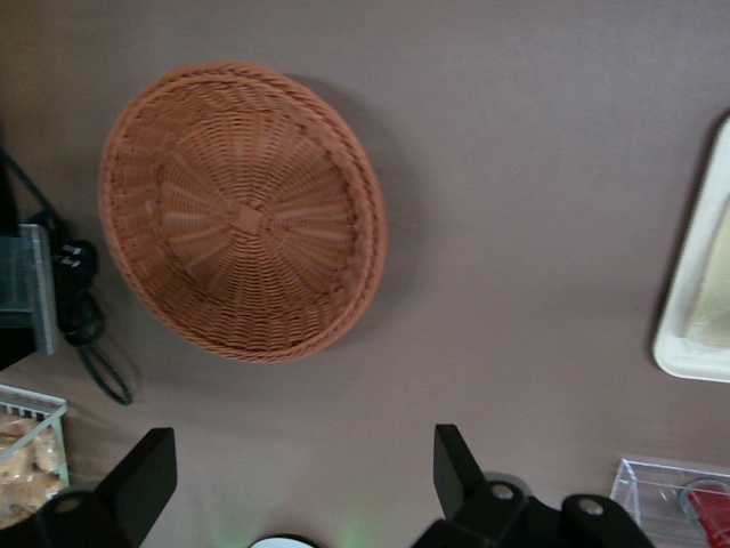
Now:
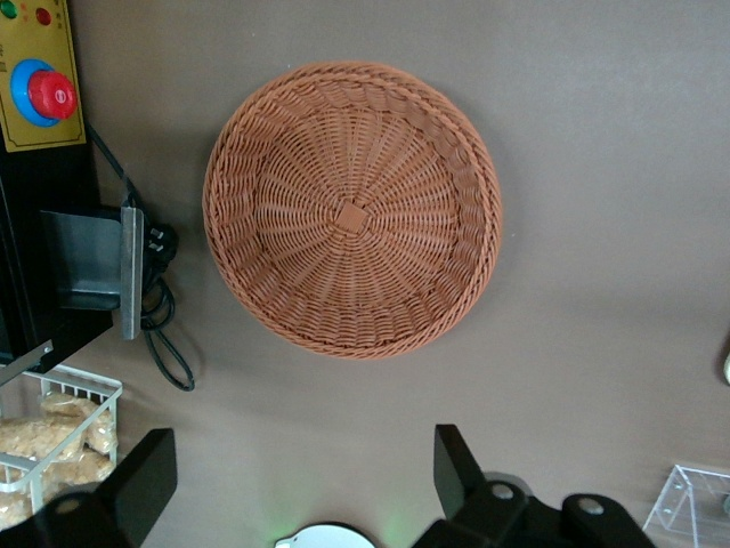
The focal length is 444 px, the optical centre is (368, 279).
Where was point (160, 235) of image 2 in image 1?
[76, 251]
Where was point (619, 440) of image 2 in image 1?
[559, 435]
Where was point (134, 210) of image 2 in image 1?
[34, 227]
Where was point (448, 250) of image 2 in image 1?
[349, 246]
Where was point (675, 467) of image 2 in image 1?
[622, 461]
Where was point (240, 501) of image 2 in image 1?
[193, 516]
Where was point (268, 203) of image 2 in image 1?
[173, 212]
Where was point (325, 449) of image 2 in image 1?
[266, 458]
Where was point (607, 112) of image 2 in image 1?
[487, 91]
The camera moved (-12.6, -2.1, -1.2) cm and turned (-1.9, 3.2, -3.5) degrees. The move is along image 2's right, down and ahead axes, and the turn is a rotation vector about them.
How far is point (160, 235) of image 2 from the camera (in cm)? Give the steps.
In image 1: (76, 251)
Lens distortion: small
Corrected for the turn = (76, 251) rotated by (1.9, -3.2, 3.5) degrees = (41, 215)
Parallax in x = 41 − 160 = -119 px
Pixels from centre = 41 − 368 = -327 px
Depth = (focal length × move right − pixels from centre × move ahead) ÷ parallax = (444 × (-12.6) − (-327) × (-1.2)) ÷ (-119) = (-5594.4 − 392.4) ÷ (-119) = -5986.8 ÷ (-119) = 50.3 cm
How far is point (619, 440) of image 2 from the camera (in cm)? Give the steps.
In image 1: (559, 435)
Lens distortion: small
Corrected for the turn = (559, 435) rotated by (1.9, -3.2, 3.5) degrees = (519, 426)
Parallax in x = 519 − 619 = -100 px
Pixels from centre = 519 − 368 = 151 px
Depth = (focal length × move right − pixels from centre × move ahead) ÷ parallax = (444 × (-12.6) − 151 × (-1.2)) ÷ (-100) = (-5594.4 − (-181.2)) ÷ (-100) = -5413.2 ÷ (-100) = 54.1 cm
